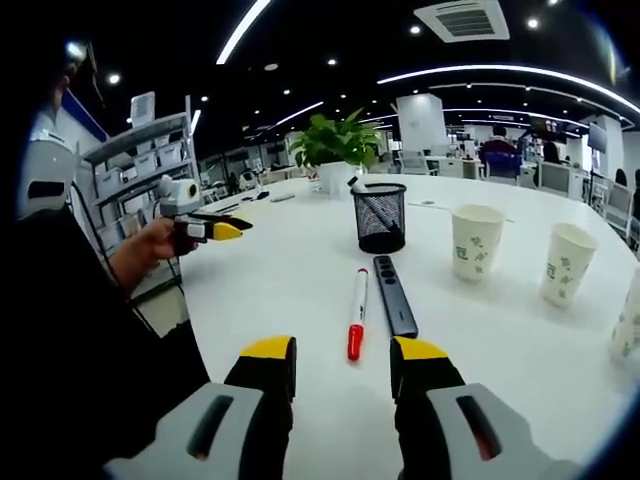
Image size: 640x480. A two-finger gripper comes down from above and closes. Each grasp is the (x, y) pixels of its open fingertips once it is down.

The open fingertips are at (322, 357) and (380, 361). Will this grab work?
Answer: No

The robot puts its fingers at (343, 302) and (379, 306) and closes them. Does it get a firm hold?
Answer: Yes

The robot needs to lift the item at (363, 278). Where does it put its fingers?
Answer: [[343, 311], [376, 310]]

